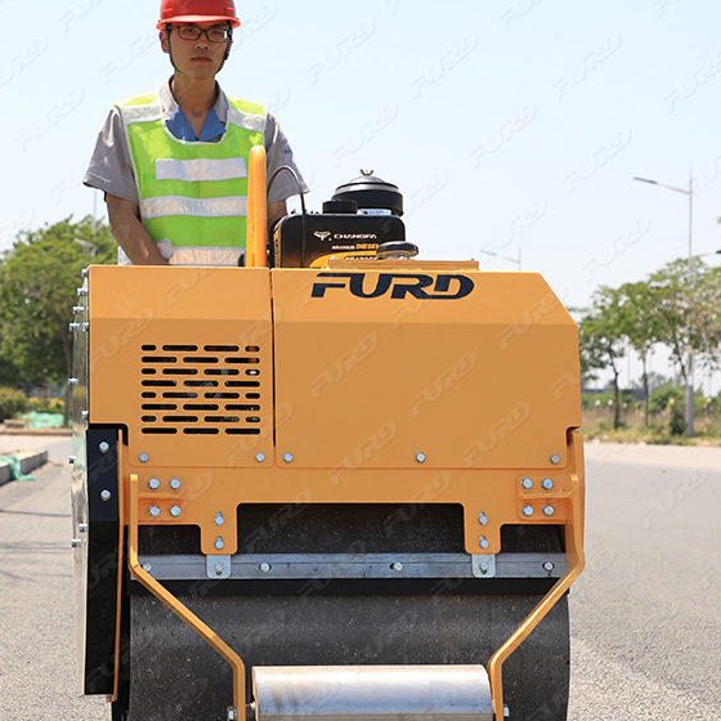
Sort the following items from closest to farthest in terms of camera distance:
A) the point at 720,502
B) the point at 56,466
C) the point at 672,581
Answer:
the point at 672,581, the point at 720,502, the point at 56,466

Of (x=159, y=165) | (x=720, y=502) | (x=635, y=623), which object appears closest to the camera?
(x=159, y=165)

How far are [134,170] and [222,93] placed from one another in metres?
0.46

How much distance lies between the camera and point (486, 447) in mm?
3480

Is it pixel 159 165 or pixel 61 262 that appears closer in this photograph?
pixel 159 165

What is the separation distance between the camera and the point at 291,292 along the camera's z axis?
3.46 m

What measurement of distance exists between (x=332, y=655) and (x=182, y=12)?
2378mm

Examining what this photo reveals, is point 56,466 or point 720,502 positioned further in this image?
point 56,466

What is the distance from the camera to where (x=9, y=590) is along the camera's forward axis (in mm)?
7796

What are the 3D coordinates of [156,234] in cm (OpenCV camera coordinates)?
(-76, -46, 450)

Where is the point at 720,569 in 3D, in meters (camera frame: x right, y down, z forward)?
(2.65, 1.54, 9.04)

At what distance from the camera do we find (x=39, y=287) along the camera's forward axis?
5051 centimetres

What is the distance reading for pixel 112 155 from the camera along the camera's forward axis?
446cm

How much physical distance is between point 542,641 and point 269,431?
98 centimetres

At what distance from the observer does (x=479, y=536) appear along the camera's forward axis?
3456 millimetres

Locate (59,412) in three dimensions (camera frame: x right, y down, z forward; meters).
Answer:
(-13.67, 2.37, 55.00)

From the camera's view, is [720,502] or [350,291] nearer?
[350,291]

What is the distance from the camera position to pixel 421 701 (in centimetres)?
319

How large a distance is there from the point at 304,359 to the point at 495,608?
89 centimetres

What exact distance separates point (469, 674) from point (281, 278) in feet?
3.98

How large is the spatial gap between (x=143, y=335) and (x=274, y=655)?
0.96 metres

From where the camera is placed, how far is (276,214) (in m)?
4.69

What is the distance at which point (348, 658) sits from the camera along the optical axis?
3.41m
